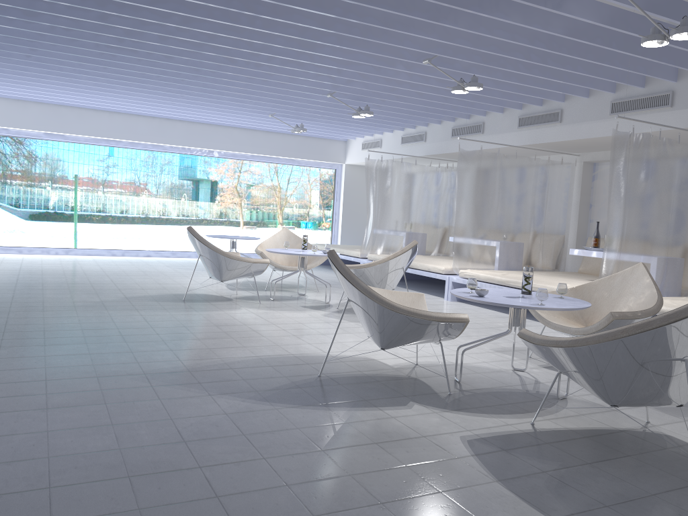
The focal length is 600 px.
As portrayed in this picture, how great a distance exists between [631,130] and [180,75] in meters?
5.08

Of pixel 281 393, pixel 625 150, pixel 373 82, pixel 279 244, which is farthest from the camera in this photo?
pixel 279 244

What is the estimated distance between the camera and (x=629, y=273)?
14.3ft

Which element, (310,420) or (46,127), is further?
(46,127)

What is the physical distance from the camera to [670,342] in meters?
2.36

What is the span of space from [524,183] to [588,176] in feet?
3.54

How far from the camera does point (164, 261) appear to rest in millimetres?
10108

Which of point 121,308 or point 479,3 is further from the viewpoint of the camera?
point 121,308

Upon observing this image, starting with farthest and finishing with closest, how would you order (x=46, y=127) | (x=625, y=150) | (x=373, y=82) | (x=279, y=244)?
(x=46, y=127) → (x=279, y=244) → (x=373, y=82) → (x=625, y=150)

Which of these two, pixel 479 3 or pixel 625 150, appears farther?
pixel 625 150

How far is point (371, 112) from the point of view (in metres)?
7.46

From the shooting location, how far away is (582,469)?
2410mm

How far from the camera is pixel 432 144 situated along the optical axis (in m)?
9.39

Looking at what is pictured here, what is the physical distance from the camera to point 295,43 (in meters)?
5.47

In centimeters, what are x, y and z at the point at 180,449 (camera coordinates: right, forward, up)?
(-65, 236, -76)

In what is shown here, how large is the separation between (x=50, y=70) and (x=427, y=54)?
15.5 ft

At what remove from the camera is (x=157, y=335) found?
172 inches

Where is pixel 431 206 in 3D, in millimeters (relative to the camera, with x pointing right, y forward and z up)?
(1415, 9690, 836)

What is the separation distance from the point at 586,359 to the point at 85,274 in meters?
6.72

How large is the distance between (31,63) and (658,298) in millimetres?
6953

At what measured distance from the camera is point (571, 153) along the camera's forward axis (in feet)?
26.8

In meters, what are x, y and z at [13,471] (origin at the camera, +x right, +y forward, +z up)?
(-1.15, 2.07, -0.75)

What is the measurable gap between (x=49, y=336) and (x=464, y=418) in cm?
290
